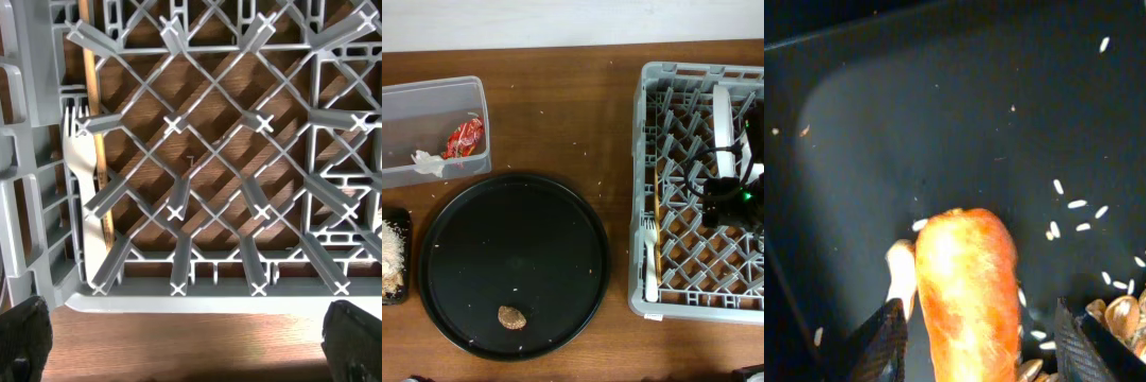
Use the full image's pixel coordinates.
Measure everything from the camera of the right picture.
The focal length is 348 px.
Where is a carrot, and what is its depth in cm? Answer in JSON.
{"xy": [960, 288], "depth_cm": 10.0}
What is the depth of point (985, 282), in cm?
10.1
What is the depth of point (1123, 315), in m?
0.141
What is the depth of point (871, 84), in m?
0.122
